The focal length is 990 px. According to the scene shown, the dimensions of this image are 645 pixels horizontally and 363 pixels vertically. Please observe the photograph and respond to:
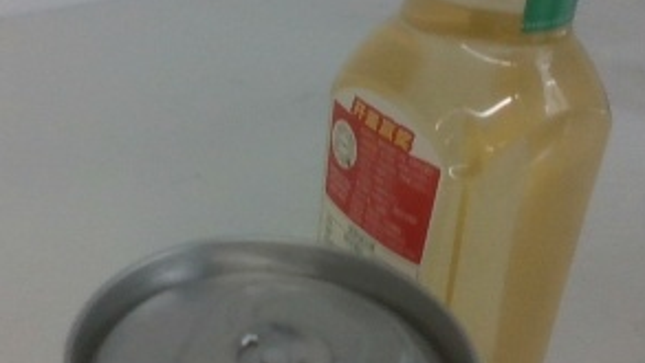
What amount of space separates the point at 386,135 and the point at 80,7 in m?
0.42

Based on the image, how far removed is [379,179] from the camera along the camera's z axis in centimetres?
25.1

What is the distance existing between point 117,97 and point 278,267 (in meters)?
0.39

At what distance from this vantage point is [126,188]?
0.44 meters

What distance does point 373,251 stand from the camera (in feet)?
0.86

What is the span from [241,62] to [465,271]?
339mm

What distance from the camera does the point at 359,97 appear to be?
25.1 centimetres

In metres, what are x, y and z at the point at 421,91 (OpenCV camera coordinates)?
(0.024, -0.022, 0.239)

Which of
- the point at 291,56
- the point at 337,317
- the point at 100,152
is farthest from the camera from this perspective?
the point at 291,56

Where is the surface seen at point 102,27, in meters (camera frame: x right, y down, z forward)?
(-0.131, -0.092, 0.593)

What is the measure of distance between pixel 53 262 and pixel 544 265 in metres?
0.20

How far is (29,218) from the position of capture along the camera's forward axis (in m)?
0.41

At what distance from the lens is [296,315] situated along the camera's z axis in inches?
5.41

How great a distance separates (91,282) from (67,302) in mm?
15

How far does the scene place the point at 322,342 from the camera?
0.441 ft

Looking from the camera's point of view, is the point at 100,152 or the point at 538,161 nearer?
the point at 538,161

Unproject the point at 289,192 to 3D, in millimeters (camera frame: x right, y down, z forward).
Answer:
(-15, 5, 448)

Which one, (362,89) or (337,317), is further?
(362,89)

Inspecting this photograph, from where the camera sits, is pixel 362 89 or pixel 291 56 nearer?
pixel 362 89

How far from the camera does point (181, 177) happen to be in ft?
1.48

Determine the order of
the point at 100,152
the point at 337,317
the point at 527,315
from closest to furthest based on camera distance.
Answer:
the point at 337,317 → the point at 527,315 → the point at 100,152

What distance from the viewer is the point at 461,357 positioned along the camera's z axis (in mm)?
141

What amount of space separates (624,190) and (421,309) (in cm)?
35.3
